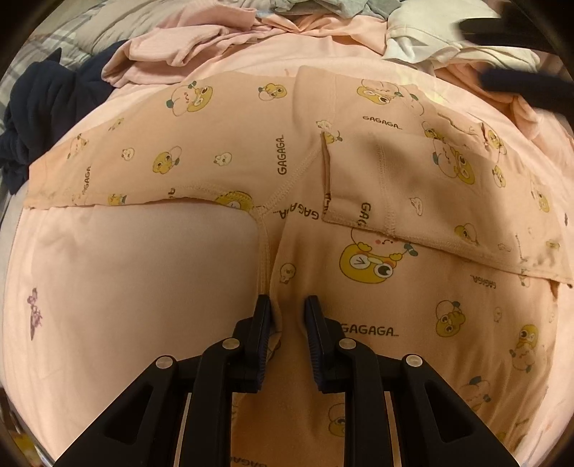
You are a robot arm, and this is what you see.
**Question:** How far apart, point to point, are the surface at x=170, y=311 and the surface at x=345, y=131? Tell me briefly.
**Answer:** Roughly 15.1 centimetres.

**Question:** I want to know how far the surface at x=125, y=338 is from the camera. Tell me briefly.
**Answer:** I'd say 9.1 centimetres.

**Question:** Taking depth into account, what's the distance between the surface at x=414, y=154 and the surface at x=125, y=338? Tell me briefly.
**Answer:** About 20.7 centimetres, straight-line.

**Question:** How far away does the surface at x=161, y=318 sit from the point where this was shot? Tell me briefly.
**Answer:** 9.7 centimetres, roughly.

